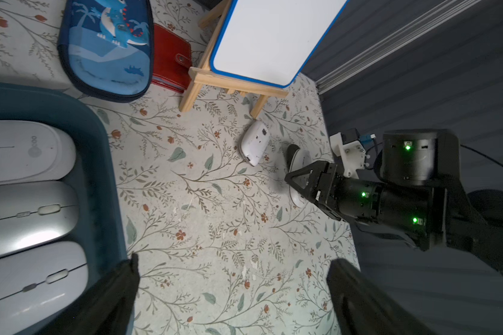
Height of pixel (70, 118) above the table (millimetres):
43
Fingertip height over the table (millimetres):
202
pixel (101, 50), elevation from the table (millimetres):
33
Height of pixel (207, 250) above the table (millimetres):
0
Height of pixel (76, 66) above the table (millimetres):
29
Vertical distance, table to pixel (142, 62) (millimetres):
38
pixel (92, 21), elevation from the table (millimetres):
35
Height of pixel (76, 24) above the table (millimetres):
33
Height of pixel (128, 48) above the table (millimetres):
35
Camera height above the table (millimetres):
287
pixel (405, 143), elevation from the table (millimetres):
242
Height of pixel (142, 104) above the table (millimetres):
0
